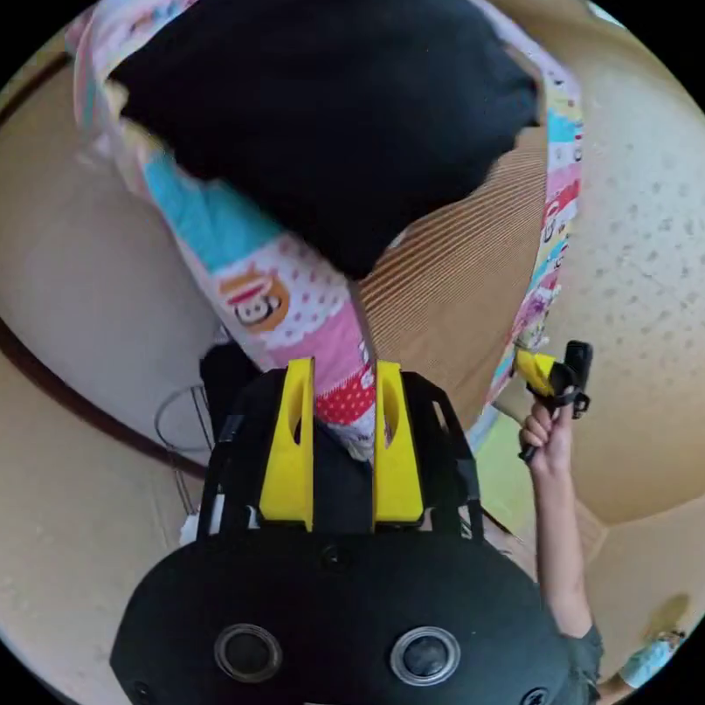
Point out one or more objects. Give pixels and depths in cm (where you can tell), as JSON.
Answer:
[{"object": "black pants", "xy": [335, 96]}, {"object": "beige floor", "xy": [56, 429]}, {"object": "woven mat", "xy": [439, 288], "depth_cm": 44.8}, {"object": "patchwork cartoon sheet", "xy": [273, 307], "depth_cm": 25.4}]

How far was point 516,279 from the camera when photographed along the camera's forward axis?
735mm

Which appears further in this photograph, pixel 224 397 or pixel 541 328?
pixel 541 328

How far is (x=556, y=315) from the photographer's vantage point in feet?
4.581

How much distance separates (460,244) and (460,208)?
0.073 meters

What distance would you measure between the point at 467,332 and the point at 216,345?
843 mm

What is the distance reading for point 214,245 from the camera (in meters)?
0.186

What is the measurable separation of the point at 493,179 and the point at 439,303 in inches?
11.43

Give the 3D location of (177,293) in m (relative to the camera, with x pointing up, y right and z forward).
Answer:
(0.198, -0.560, 0.666)

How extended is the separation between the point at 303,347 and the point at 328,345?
0.037m

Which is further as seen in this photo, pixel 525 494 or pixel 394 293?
pixel 525 494

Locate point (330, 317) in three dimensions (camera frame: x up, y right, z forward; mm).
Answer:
(44, -27, 308)

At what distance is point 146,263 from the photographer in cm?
55.1

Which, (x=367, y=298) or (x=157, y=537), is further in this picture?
(x=157, y=537)

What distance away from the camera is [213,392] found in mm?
666

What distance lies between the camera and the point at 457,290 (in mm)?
498

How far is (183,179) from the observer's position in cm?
13.4

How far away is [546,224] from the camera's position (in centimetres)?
70.9
